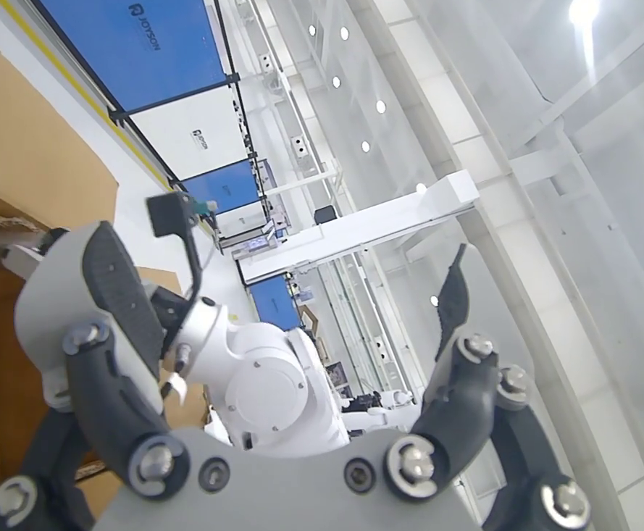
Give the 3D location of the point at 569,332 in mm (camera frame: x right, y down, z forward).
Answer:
(3797, 1033, 5645)

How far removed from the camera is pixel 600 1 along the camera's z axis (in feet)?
12.342

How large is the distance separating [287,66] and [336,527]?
29.671 ft

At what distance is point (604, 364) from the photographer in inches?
221.19

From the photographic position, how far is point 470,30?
17.195ft

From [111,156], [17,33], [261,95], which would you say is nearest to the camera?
[17,33]

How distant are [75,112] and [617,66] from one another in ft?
18.609

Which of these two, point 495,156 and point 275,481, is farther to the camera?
point 495,156

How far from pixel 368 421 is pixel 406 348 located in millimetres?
5889

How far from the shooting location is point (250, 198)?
4.850 m

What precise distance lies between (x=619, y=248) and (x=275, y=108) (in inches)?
259.48

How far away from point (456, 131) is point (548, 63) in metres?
1.508

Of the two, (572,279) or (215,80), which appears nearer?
(215,80)

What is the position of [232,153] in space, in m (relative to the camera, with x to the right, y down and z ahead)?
(-0.990, -1.261, 3.718)

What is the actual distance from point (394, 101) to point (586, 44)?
3003 millimetres

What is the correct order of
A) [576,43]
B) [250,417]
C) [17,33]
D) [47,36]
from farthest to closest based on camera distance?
[576,43] → [47,36] → [17,33] → [250,417]

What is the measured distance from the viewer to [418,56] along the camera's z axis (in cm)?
572.9

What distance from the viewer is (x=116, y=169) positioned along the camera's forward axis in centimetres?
242.2

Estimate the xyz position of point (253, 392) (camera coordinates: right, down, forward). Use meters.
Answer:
(-0.061, 0.113, 0.314)

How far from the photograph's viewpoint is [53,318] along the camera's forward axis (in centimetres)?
7.5

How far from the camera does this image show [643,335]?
5.043 meters

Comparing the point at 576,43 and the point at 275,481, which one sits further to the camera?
the point at 576,43

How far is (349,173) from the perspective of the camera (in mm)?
7657
